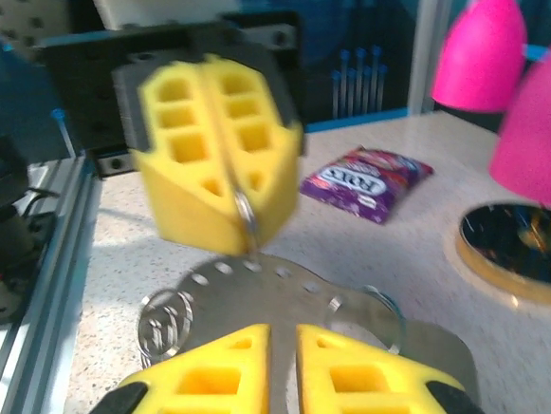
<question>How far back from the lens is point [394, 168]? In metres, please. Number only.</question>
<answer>0.527</answer>
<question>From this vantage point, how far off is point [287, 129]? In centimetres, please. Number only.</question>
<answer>11.5</answer>
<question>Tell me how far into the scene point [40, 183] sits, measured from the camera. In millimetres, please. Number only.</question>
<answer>621</answer>
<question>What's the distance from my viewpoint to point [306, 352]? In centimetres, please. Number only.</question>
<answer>7.5</answer>
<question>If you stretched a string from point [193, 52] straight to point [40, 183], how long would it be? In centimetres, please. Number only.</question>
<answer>61.0</answer>
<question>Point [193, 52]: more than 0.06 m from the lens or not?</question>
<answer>Yes</answer>
